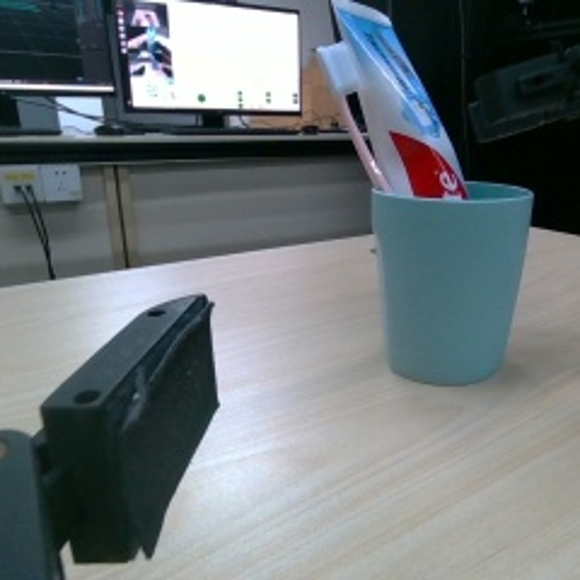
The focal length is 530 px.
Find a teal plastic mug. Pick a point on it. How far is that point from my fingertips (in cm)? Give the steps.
Where the fingertips would meet: at (404, 325), depth ≈ 11.4 cm
Teal plastic mug: at (450, 242), depth ≈ 25.1 cm
Forward = object depth - fingertip depth = 25.1 - 11.4 = 13.7 cm
Right of the fingertips ≈ 3.4 cm
Down from the fingertips ≈ -3.0 cm
Distance = √(forward² + right² + down²) = √(13.7² + 3.4² + (-3.0)²) = 14.4 cm
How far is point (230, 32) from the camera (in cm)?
164.5
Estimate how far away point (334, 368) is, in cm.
30.2
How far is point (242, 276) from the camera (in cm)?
47.6
